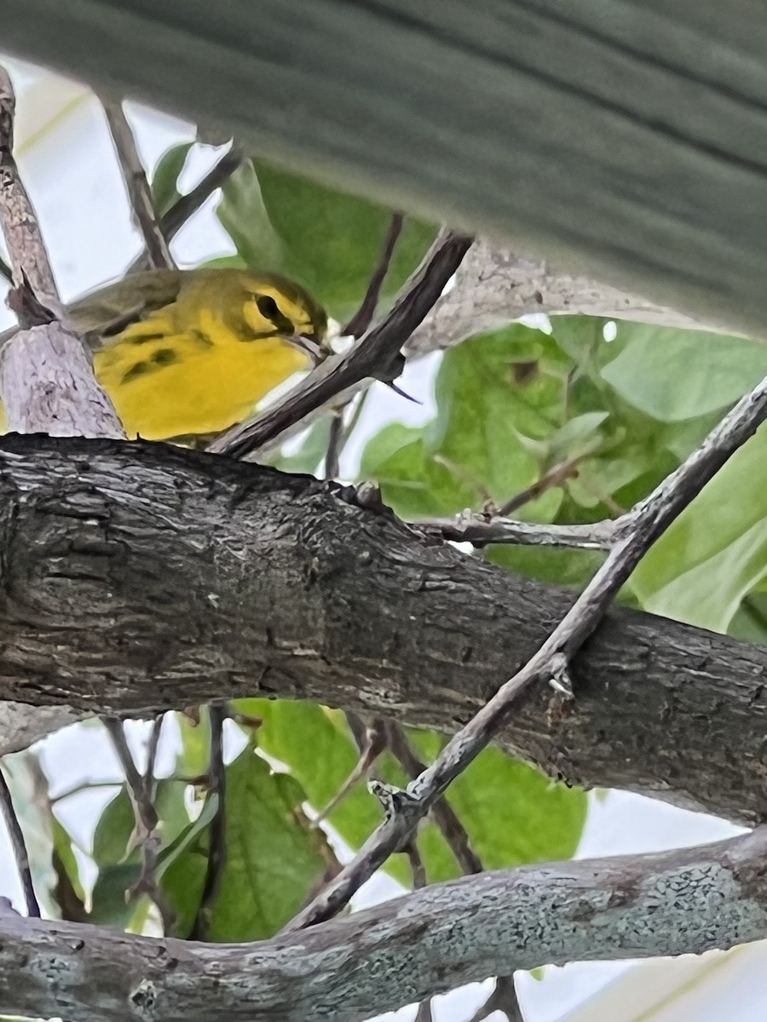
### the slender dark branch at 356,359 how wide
0.9 cm

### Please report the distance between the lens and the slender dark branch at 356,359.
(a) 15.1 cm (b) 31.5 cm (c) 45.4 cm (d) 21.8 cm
b

